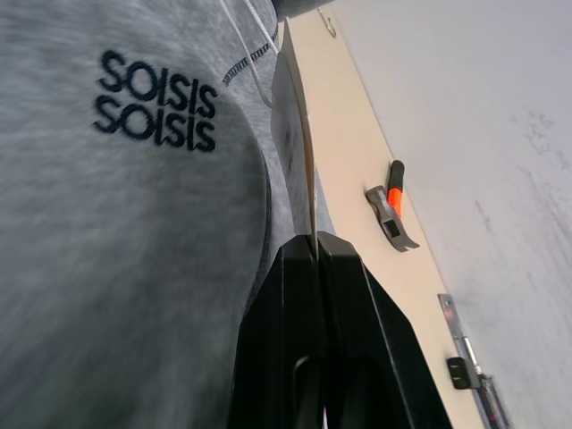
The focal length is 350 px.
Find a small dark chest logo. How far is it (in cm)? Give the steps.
Location: (172, 111)
Edges: (107, 91), (215, 116)
Size in the image = √((215 − 107)² + (116 − 91)²) = 111 px
Physical size ≈ 4.1 cm
Distance from the camera = focal length × physical size ÷ size in the image = 350 × 4.1 ÷ 111 = 12.9 cm
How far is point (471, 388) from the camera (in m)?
0.414
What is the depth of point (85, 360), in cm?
8.0
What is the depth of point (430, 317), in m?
0.438
